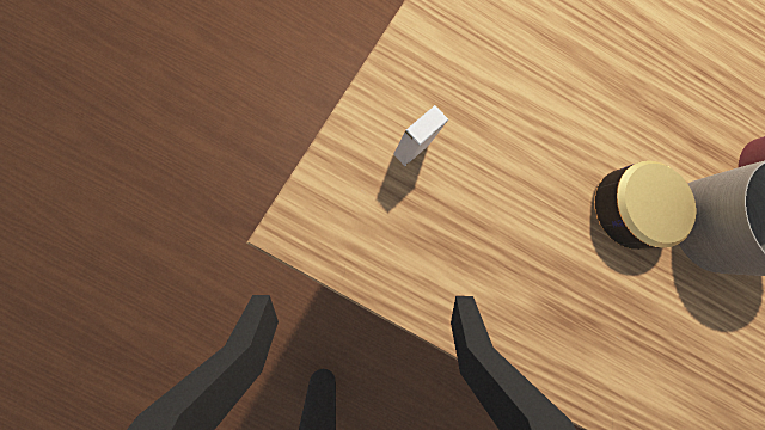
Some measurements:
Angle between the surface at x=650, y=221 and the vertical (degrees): 90
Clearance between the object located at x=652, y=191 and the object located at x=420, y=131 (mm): 180
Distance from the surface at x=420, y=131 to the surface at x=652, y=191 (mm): 234
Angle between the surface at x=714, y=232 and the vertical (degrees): 2
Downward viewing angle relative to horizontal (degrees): 77
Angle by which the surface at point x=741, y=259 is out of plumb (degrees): 2
